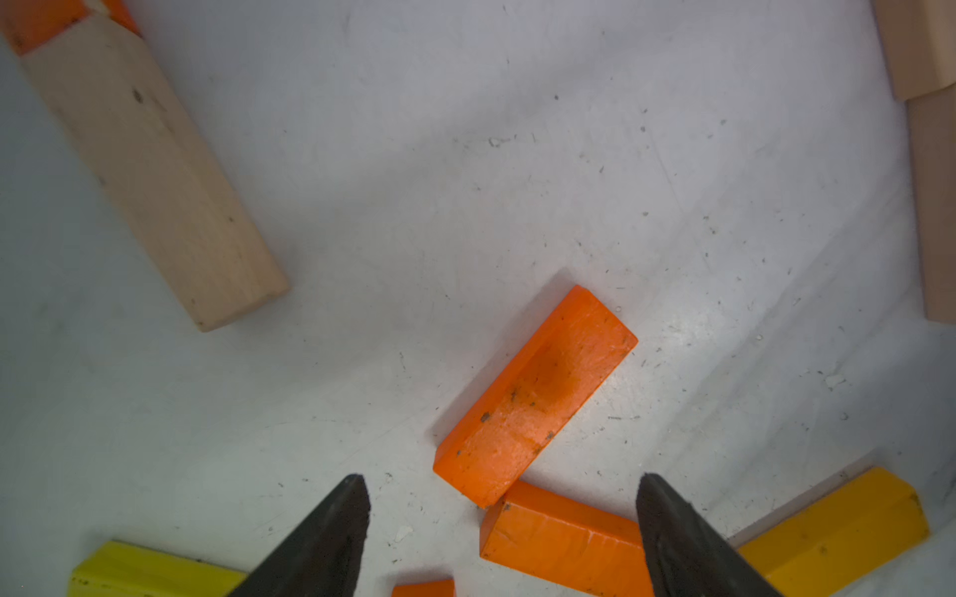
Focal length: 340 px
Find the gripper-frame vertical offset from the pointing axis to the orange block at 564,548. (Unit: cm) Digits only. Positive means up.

-6

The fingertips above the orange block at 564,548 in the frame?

yes

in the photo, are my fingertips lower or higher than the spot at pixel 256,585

higher

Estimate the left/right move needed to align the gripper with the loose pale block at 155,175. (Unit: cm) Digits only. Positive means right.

-11

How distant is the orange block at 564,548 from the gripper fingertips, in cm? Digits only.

7

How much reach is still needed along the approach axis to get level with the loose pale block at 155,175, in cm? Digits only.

5

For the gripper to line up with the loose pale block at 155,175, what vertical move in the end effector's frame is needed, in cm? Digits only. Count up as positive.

+7

